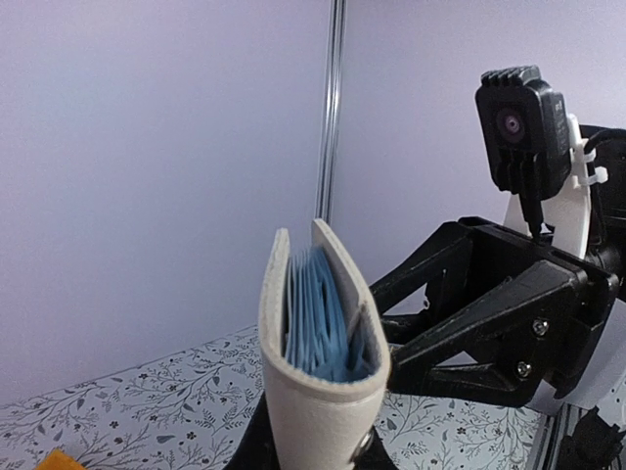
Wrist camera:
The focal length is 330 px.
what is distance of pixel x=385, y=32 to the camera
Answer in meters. 0.716 meters
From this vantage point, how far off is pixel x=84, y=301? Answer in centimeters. 50.6 centimeters
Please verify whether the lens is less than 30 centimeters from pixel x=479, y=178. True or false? False
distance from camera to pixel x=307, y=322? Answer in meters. 0.064 meters
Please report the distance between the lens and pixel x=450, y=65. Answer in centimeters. 62.5 centimeters
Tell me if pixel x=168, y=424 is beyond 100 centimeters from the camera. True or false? False
